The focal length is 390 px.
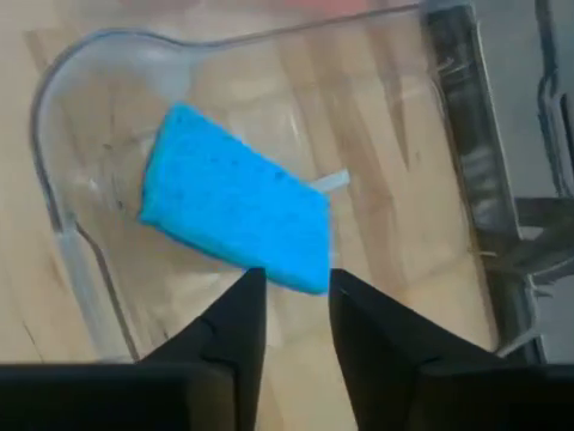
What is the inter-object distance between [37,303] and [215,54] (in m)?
0.17

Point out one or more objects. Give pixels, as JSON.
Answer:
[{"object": "small clear bin", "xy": [57, 156]}, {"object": "blue sponge", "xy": [234, 214]}]

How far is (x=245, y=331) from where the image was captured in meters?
0.07

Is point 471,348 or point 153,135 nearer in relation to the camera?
point 471,348

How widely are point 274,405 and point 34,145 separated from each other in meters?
0.21

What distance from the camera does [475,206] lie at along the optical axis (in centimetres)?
29.0

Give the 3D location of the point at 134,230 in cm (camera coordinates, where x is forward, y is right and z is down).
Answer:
(21.3, -8.6, 0.8)

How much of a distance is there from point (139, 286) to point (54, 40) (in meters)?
0.14

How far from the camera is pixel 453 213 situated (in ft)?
0.95

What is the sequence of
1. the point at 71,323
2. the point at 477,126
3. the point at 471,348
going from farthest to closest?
1. the point at 477,126
2. the point at 71,323
3. the point at 471,348

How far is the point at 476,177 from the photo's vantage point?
285mm

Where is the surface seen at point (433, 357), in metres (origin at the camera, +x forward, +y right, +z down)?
(0.062, 0.023, 0.022)

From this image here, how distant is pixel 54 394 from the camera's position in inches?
1.35

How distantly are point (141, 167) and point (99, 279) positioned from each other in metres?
0.07

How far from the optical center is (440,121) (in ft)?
0.94

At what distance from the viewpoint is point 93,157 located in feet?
0.67

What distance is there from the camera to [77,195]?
0.20 meters

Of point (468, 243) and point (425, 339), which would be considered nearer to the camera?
point (425, 339)
